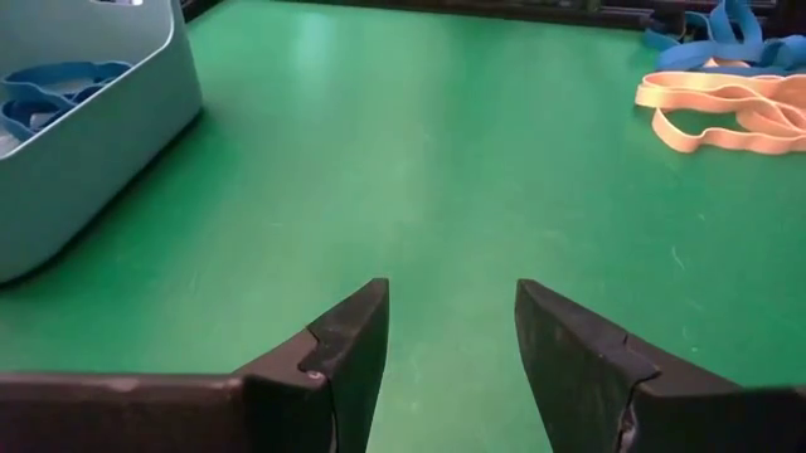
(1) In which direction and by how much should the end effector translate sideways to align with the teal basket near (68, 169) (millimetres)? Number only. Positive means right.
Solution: -224
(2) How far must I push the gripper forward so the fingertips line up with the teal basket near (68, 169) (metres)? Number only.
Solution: 0.156
